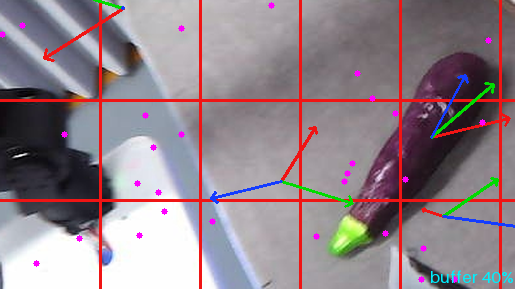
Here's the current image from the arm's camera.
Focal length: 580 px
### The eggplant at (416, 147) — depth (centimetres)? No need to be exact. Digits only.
40

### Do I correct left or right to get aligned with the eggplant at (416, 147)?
right

